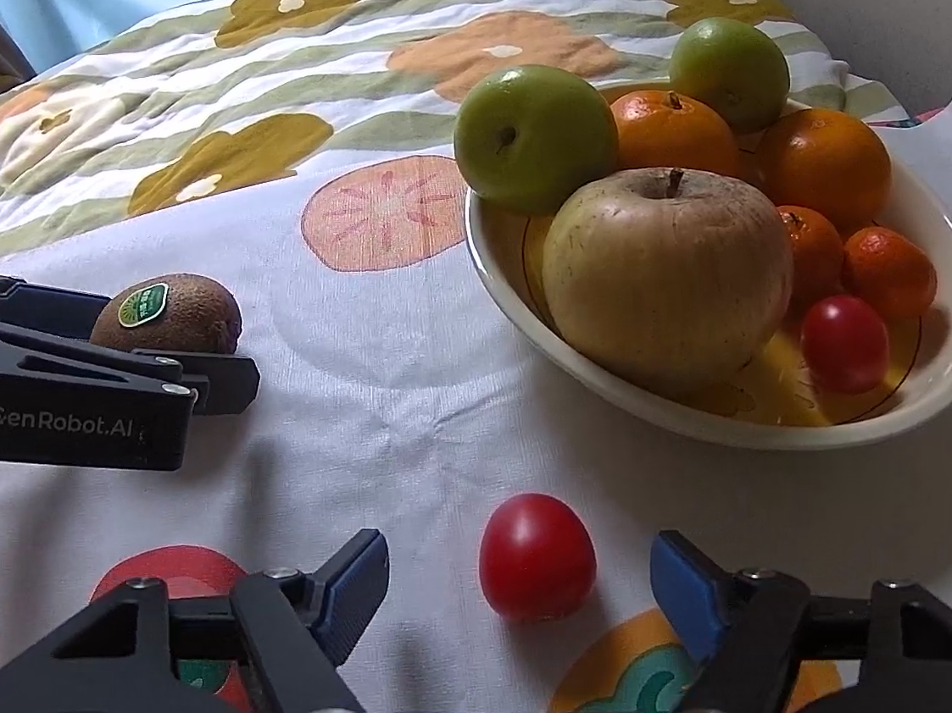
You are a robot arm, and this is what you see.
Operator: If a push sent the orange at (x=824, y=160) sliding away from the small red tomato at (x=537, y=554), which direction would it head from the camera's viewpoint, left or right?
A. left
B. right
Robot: B
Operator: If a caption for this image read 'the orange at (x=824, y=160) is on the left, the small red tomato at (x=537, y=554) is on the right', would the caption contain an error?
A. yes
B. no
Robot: A
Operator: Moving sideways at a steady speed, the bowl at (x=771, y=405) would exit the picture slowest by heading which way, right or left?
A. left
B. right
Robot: A
